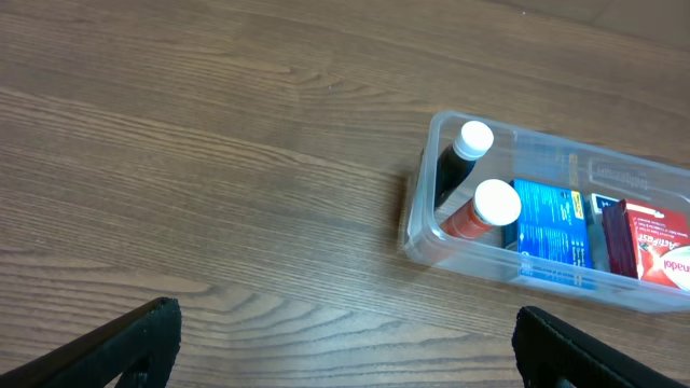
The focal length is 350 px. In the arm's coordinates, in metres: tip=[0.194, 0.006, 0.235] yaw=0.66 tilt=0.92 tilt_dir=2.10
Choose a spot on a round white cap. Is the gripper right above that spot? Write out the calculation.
Round white cap: pixel (472, 141)
Where the gripper would land: (296, 348)
Error right in the picture ≈ 0.132 m
Error up in the picture ≈ 0.160 m
Picture right, in the arm's axes = (cos(yaw), sin(yaw)) = (cos(0.66), sin(0.66)) = (0.790, 0.613)
Picture up, in the arm's axes = (-sin(yaw), cos(yaw)) = (-0.613, 0.790)
Move = error right × picture right + error up × picture up = 0.132 × (0.790, 0.613) + 0.160 × (-0.613, 0.790) = (0.006, 0.207) m
Target = tip + move = (0.194, 0.006) + (0.006, 0.207) = (0.200, 0.213) m
Distance to move = √(0.006² + 0.207²) = 0.207 m
Lined up (within 0.02 m)? 0.207 ≥ 0.02, so no
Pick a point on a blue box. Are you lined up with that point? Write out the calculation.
Blue box: pixel (547, 233)
Where the gripper would land: (296, 348)
Error right in the picture ≈ 0.252 m
Error up in the picture ≈ 0.113 m
Picture right, in the arm's axes = (cos(yaw), sin(yaw)) = (cos(0.66), sin(0.66)) = (0.790, 0.613)
Picture up, in the arm's axes = (-sin(yaw), cos(yaw)) = (-0.613, 0.790)
Move = error right × picture right + error up × picture up = 0.252 × (0.790, 0.613) + 0.113 × (-0.613, 0.790) = (0.130, 0.244) m
Target = tip + move = (0.194, 0.006) + (0.130, 0.244) = (0.324, 0.250) m
Distance to move = √(0.130² + 0.244²) = 0.276 m
Lined up (within 0.02 m)? 0.276 ≥ 0.02, so no
